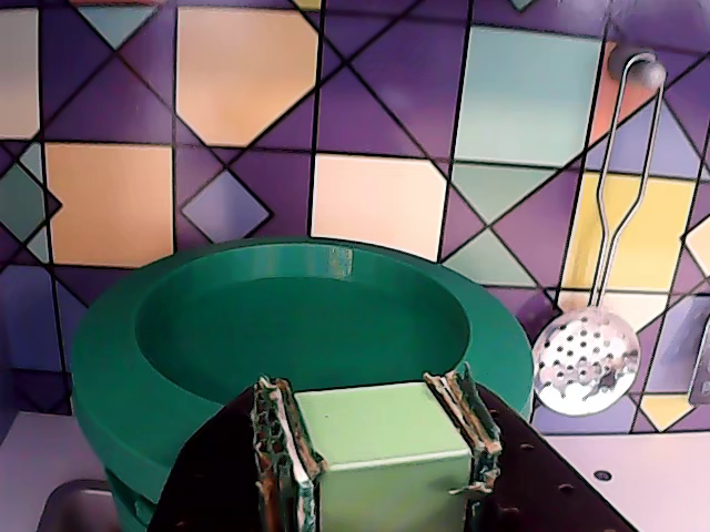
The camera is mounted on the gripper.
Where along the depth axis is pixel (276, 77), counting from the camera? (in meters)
0.282
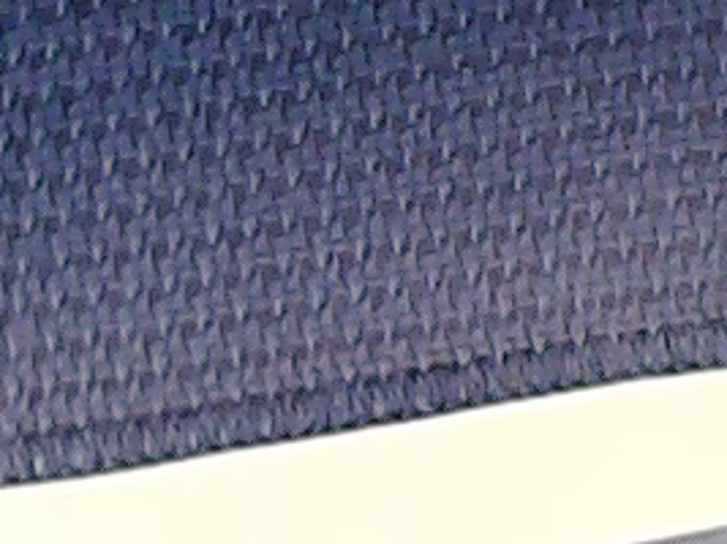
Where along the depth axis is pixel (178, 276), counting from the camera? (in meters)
0.283
